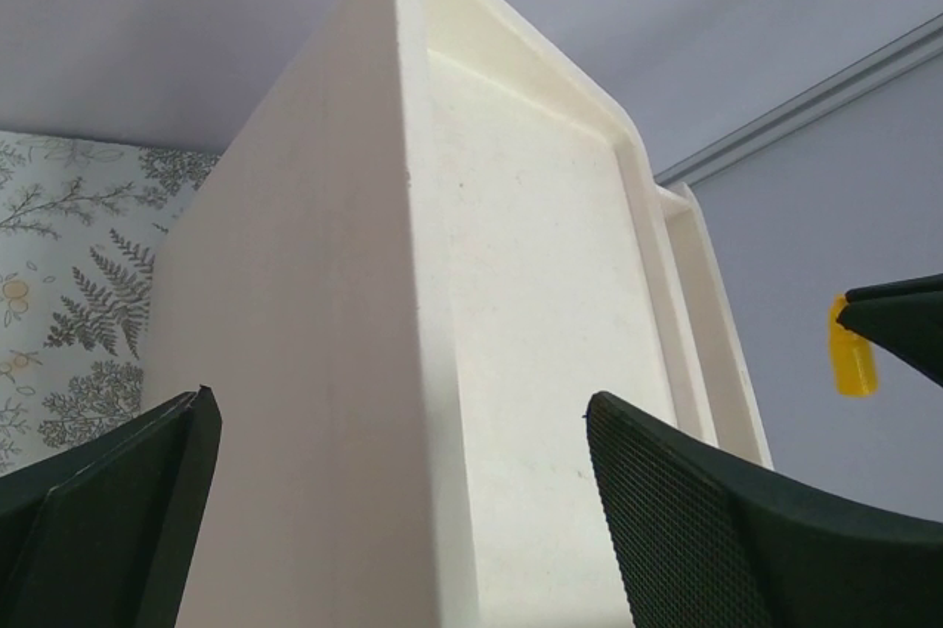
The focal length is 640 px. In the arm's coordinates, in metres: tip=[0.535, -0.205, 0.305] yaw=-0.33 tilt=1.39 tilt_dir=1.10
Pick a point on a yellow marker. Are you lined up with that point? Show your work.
Yellow marker: at (850, 347)
Going straight down, the gripper lands at: (105, 536)
Offset right in the picture ≈ 0.313 m
Offset up in the picture ≈ 0.096 m
Picture right, in the arm's axes = (cos(yaw), sin(yaw)) = (cos(-0.33), sin(-0.33)) = (0.946, -0.324)
Picture up, in the arm's axes = (-sin(yaw), cos(yaw)) = (0.324, 0.946)
Move = offset right * picture right + offset up * picture up = 0.313 * (0.946, -0.324) + 0.096 * (0.324, 0.946) = (0.327, -0.011) m
Target = tip + move = (0.535, -0.205) + (0.327, -0.011) = (0.862, -0.216) m
Distance to move = sqrt(0.327^2 + (-0.011)^2) = 0.327 m
Lined up (within 0.02 m)? 0.327 >= 0.02, so no
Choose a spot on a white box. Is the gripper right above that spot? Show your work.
White box: at (438, 271)
Going straight down, the gripper lands at: (105, 536)
Offset right in the picture ≈ 0.017 m
Offset up in the picture ≈ 0.044 m
Picture right, in the arm's axes = (cos(yaw), sin(yaw)) = (cos(-0.33), sin(-0.33)) = (0.946, -0.324)
Picture up, in the arm's axes = (-sin(yaw), cos(yaw)) = (0.324, 0.946)
Move = offset right * picture right + offset up * picture up = 0.017 * (0.946, -0.324) + 0.044 * (0.324, 0.946) = (0.030, 0.036) m
Target = tip + move = (0.535, -0.205) + (0.030, 0.036) = (0.565, -0.169) m
Distance to move = sqrt(0.030^2 + 0.036^2) = 0.047 m
Lined up (within 0.02 m)? 0.047 >= 0.02, so no
